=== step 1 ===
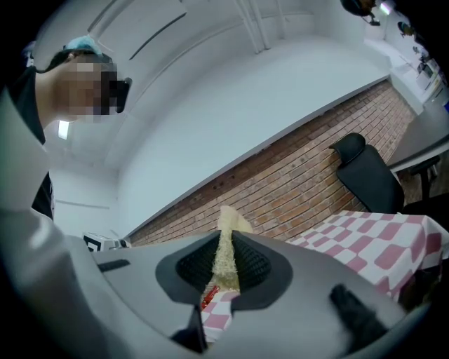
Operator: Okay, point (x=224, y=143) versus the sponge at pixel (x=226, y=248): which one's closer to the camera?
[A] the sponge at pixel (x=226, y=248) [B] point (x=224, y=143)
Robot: A
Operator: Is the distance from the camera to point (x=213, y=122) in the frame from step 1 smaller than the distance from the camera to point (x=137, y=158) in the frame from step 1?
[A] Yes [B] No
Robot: A
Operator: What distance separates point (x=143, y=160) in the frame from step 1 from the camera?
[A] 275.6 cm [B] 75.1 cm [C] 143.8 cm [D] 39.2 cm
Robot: C
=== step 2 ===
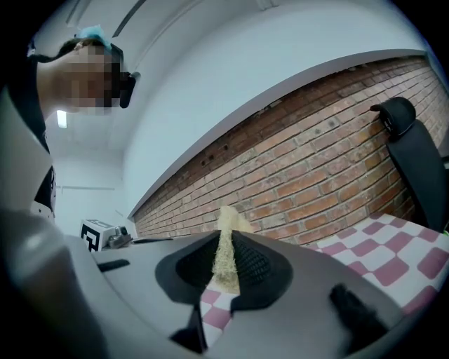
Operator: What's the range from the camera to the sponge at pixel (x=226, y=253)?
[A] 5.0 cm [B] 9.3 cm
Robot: B
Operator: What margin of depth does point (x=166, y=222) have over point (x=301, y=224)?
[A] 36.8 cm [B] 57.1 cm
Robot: B
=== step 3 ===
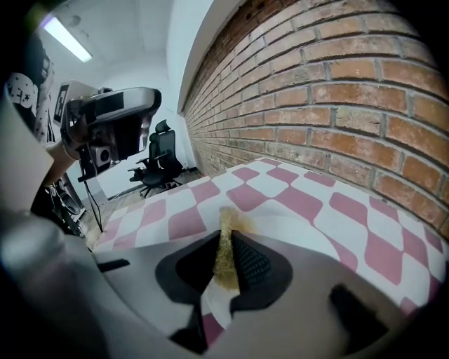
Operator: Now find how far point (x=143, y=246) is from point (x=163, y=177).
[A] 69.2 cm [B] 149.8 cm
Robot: B
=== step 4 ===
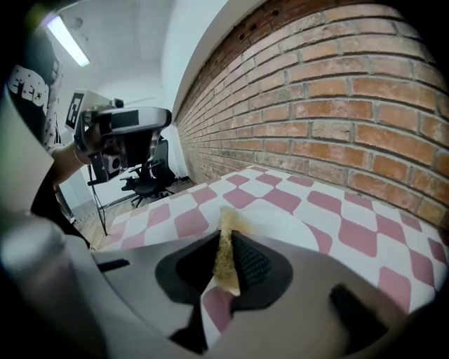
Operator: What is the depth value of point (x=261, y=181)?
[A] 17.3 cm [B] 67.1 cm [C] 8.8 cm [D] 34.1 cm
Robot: D
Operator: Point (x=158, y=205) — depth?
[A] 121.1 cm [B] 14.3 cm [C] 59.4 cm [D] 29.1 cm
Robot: D
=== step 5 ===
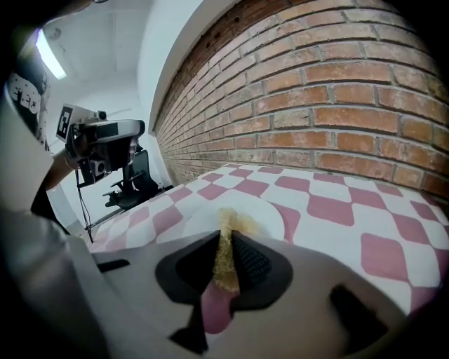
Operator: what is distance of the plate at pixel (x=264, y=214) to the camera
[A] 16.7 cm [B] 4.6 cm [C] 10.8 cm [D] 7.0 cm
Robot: A
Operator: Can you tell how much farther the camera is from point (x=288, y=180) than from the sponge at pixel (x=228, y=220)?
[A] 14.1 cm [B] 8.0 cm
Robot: A
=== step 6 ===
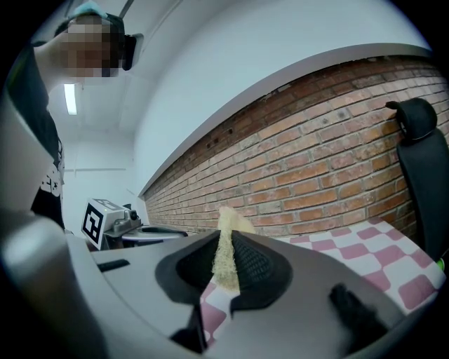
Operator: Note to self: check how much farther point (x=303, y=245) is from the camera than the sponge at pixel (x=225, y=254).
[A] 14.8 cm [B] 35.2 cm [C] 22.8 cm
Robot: C
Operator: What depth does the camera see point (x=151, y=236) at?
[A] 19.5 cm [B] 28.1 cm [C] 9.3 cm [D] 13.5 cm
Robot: D
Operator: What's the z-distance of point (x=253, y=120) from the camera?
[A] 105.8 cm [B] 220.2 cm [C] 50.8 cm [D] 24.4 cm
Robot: C
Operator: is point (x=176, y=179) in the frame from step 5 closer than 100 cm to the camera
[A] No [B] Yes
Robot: A
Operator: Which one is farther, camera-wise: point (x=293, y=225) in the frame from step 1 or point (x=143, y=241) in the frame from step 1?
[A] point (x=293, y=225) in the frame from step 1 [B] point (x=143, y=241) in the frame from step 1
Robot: B
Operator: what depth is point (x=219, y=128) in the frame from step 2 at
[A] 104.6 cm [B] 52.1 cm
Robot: B
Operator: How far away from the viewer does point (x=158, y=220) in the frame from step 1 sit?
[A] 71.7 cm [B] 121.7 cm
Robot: B
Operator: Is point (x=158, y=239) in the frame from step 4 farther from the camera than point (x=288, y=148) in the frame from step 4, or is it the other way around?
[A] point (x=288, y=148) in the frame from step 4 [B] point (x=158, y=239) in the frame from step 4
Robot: A
